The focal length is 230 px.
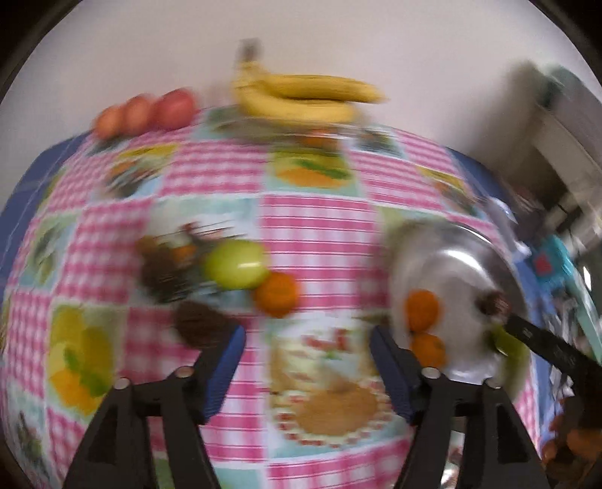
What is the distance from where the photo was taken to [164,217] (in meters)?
0.206

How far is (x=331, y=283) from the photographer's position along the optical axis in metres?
0.206

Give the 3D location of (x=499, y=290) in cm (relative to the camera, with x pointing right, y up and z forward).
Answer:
(26.4, -3.5, 23.1)

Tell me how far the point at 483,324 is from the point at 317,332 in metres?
0.209

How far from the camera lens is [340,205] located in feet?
0.798

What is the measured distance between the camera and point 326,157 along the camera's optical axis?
0.955 feet

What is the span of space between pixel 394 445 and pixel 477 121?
62.7 centimetres

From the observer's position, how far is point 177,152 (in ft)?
0.846

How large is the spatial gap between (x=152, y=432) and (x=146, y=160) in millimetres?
320

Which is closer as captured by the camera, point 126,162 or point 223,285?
point 223,285

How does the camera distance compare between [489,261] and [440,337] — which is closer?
[440,337]

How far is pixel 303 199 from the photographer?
23.9 cm

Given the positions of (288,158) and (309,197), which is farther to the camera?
(288,158)

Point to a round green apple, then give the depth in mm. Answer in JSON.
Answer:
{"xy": [235, 265], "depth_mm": 164}

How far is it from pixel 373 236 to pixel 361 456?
0.212 metres

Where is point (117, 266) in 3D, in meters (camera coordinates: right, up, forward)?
(-0.186, -0.002, 0.175)

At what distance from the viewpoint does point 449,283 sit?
22.9 centimetres

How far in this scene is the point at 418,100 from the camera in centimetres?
33.8
